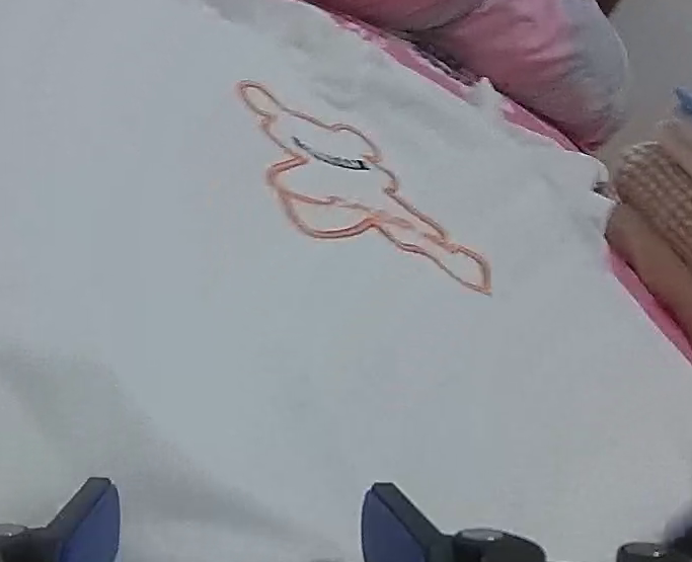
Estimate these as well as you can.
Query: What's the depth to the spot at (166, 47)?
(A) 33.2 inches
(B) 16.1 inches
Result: B
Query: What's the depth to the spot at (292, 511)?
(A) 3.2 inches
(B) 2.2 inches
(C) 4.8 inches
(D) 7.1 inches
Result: D
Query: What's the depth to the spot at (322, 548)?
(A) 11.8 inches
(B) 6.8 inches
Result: B
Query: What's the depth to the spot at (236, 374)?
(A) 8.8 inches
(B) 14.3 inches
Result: A
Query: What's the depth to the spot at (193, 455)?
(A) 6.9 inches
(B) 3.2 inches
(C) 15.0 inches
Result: A
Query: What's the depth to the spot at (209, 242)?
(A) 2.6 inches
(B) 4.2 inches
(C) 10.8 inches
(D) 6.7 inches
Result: C
